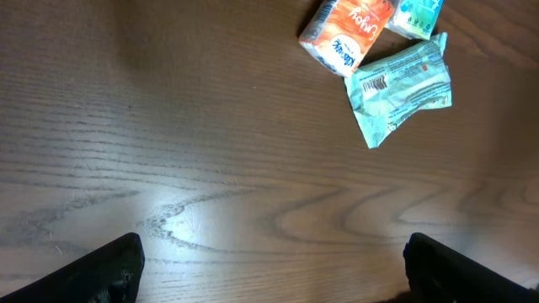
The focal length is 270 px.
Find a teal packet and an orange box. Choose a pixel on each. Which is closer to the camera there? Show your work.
Teal packet: pixel (399, 85), depth ≈ 26.0 cm
Orange box: pixel (338, 38), depth ≈ 21.9 cm
Depths: 21.9 < 26.0
Answer: orange box
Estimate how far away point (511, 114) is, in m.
0.405
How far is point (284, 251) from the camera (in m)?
0.315
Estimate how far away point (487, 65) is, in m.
0.347
